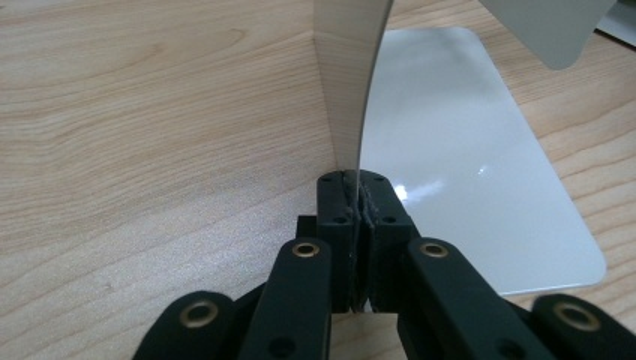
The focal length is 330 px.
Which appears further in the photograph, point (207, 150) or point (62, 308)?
point (207, 150)

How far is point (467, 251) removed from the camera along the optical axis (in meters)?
0.11

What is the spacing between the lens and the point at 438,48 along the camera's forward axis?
16.8 cm

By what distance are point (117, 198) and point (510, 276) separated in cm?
13.8

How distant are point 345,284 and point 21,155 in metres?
0.14

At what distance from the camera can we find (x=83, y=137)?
13.1 cm

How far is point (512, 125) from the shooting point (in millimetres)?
141

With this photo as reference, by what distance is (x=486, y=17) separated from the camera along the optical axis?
0.18 metres

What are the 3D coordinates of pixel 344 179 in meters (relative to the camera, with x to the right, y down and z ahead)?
(0.008, 0.000, 0.098)

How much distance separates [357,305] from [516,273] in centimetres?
5.7

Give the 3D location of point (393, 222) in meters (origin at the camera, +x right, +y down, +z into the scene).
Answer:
(0.018, 0.010, 0.078)

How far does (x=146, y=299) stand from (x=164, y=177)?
0.04 m

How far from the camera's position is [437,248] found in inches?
2.79

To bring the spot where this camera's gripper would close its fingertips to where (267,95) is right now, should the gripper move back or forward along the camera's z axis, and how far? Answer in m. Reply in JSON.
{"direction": "forward", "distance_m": 0.033}

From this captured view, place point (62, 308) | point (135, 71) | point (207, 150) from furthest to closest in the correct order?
point (135, 71)
point (207, 150)
point (62, 308)

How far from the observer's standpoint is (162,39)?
16.5cm

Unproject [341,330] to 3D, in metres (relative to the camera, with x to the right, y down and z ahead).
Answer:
(0.007, 0.044, 0.095)

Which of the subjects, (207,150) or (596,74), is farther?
(596,74)

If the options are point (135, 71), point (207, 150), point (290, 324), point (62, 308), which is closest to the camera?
point (290, 324)

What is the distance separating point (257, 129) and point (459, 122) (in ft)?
0.29

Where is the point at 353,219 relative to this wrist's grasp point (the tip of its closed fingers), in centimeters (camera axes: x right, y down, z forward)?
(-0.1, 0.3, -3.1)

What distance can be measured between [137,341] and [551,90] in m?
0.20

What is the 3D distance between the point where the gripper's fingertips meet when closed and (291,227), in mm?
21

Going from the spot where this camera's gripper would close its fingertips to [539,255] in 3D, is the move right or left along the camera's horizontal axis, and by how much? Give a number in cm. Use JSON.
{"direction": "right", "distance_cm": 6.6}

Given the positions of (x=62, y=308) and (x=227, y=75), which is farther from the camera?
(x=227, y=75)

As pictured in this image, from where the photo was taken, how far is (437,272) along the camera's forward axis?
6.3cm

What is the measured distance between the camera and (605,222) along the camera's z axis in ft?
0.39
